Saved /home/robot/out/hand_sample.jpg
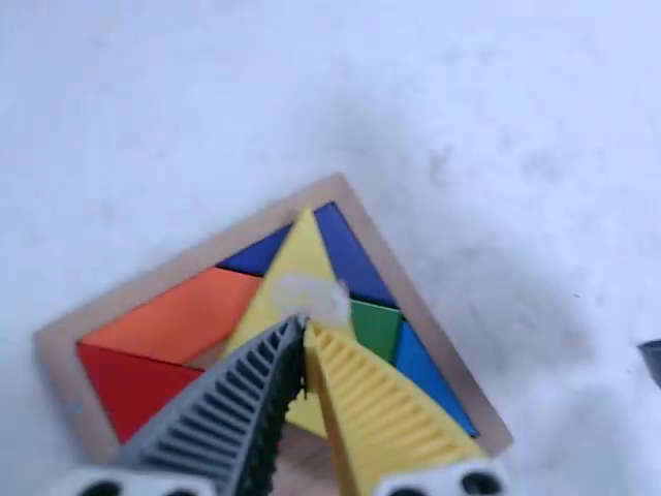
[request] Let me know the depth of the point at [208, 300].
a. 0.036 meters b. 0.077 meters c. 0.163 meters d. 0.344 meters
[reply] c. 0.163 meters
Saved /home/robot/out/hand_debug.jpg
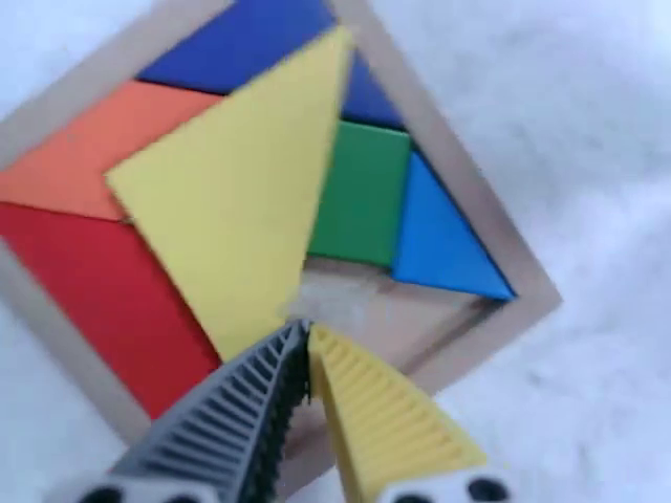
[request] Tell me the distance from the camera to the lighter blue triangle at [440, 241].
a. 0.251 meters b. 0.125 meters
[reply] b. 0.125 meters
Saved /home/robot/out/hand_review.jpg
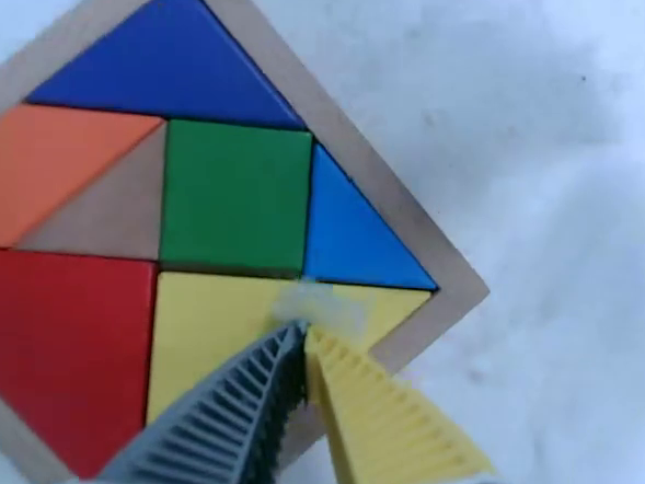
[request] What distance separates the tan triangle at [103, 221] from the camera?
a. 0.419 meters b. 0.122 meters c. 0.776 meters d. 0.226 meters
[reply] b. 0.122 meters
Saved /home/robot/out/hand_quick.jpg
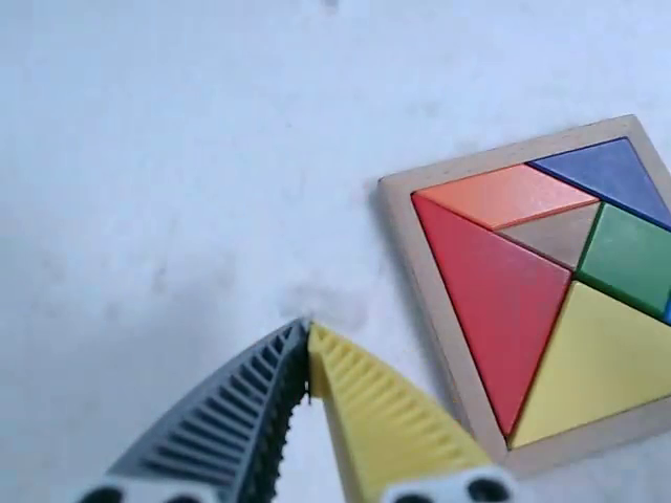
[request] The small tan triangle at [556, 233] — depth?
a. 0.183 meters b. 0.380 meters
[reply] a. 0.183 meters
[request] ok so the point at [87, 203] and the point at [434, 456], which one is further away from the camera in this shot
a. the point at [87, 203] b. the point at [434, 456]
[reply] a. the point at [87, 203]
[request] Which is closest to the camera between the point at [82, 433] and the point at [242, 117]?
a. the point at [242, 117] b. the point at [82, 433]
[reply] b. the point at [82, 433]
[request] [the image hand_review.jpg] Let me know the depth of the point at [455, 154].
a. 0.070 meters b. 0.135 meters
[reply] b. 0.135 meters
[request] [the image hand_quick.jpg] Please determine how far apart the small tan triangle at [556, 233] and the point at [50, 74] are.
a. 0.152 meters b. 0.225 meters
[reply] b. 0.225 meters
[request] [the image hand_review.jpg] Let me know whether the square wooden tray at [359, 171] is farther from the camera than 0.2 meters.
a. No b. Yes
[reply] a. No
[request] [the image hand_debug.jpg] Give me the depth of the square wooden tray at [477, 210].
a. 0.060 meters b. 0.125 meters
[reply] b. 0.125 meters
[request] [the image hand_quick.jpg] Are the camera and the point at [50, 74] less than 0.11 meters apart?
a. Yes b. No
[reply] b. No
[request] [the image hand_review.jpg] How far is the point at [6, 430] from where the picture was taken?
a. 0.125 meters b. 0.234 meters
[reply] a. 0.125 meters
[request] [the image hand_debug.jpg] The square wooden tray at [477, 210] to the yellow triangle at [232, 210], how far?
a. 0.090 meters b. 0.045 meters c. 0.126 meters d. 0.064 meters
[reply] d. 0.064 meters
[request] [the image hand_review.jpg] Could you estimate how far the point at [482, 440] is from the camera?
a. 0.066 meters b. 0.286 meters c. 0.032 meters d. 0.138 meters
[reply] d. 0.138 meters
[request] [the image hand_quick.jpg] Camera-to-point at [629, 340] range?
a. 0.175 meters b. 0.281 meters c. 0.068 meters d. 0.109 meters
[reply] a. 0.175 meters
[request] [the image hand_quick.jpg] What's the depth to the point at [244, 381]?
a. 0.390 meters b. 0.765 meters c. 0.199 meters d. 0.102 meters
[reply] d. 0.102 meters
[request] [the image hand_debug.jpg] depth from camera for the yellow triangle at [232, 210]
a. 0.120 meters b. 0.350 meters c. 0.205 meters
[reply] a. 0.120 meters
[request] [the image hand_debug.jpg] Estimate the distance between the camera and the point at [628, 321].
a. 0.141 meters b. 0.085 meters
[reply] a. 0.141 meters
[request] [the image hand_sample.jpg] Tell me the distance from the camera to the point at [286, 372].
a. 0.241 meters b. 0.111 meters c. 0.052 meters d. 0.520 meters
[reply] b. 0.111 meters
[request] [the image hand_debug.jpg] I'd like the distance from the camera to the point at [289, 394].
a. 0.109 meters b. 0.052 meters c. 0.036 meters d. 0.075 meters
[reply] a. 0.109 meters
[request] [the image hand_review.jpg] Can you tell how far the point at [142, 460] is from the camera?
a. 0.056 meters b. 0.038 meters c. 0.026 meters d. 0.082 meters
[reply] d. 0.082 meters
